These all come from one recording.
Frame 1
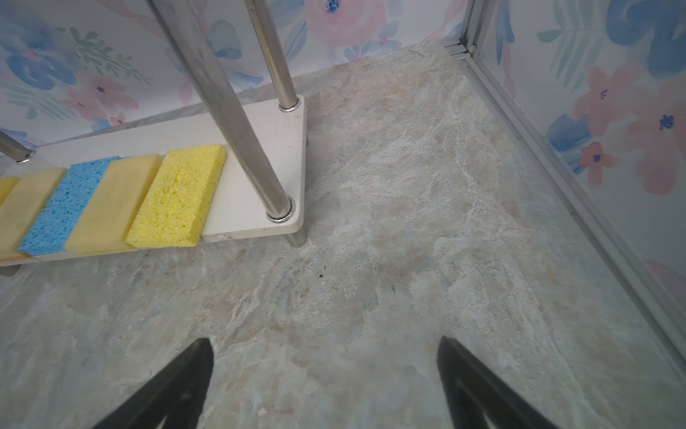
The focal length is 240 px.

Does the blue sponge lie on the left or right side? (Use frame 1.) Left.
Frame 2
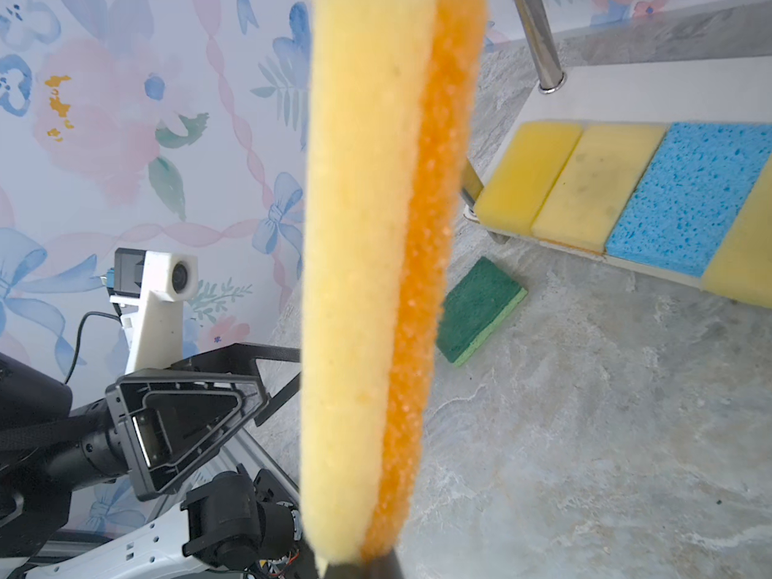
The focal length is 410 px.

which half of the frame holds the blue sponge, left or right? Right.
